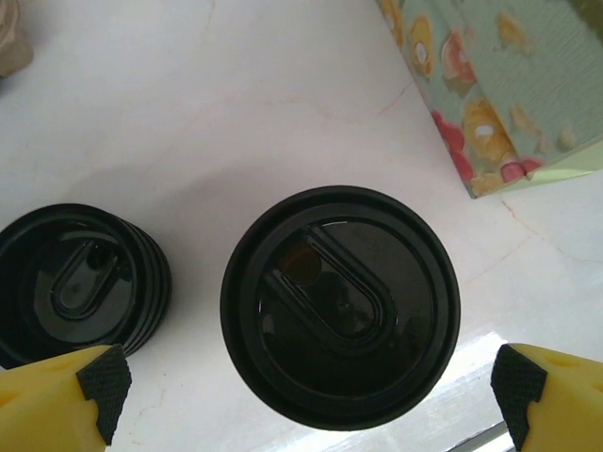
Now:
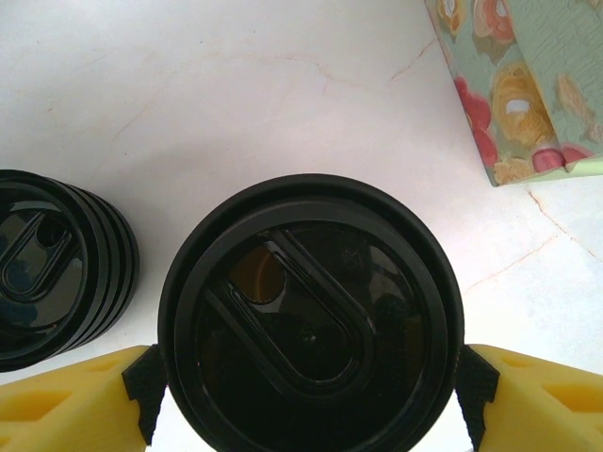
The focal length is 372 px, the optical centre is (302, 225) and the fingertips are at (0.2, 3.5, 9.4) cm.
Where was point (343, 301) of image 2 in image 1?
[368, 276]
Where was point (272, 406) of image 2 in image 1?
[321, 360]
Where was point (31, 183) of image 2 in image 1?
[83, 213]
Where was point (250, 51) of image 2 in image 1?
[258, 97]
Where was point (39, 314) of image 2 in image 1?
[89, 329]
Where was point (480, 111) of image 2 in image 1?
[455, 137]
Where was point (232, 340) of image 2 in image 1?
[287, 311]
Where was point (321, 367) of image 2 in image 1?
[355, 328]
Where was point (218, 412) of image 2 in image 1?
[276, 365]
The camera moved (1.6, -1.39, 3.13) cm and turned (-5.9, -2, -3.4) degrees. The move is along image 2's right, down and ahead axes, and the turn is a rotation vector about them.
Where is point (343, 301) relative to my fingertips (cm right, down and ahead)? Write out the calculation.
In image 1: (368, 276)
Lens distortion: small
Corrected for the turn = (368, 276) rotated by (5.9, 2, 3.4) degrees = (379, 242)
Parallax in y = 242 - 301 = -59 px
Pixels from centre = 242 - 225 = 17 px
Depth = (focal length * move down - pixels from centre * move ahead) / parallax = (372 * (-1.39) - 17 * 3.13) / (-59) = (-517.08 - 53.21) / (-59) = -570.29 / (-59) = 9.7 cm
Right of the camera = (x - centre x) * depth / focal length = (343 - 302) * 9.7 / 372 = 1.1 cm
Down from the camera = (y - centre y) * depth / focal length = (301 - 225) * 9.7 / 372 = 2.0 cm
From the fingertips = (right, down, depth) - fingertips = (1.1, 2.0, 9.7) - (0.2, 3.5, 9.4) = (0.9, -1.5, 0.3) cm
Is that point where the fingertips would close? maybe
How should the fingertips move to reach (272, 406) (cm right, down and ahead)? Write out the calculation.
In image 1: (321, 360)
Lens distortion: small
Corrected for the turn = (321, 360) rotated by (5.9, 2, 3.4) degrees = (327, 320)
Parallax in y = 320 - 406 = -86 px
Pixels from centre = 320 - 225 = 95 px
Depth = (focal length * move down - pixels from centre * move ahead) / parallax = (372 * (-1.39) - 95 * 3.13) / (-86) = (-517.08 - 297.35) / (-86) = -814.43 / (-86) = 9.5 cm
Right of the camera = (x - centre x) * depth / focal length = (272 - 302) * 9.5 / 372 = -0.8 cm
Down from the camera = (y - centre y) * depth / focal length = (406 - 225) * 9.5 / 372 = 4.6 cm
From the fingertips = (right, down, depth) - fingertips = (-0.8, 4.6, 9.5) - (0.2, 3.5, 9.4) = (-1.0, 1.1, 0.1) cm
Is that point where the fingertips would close? maybe
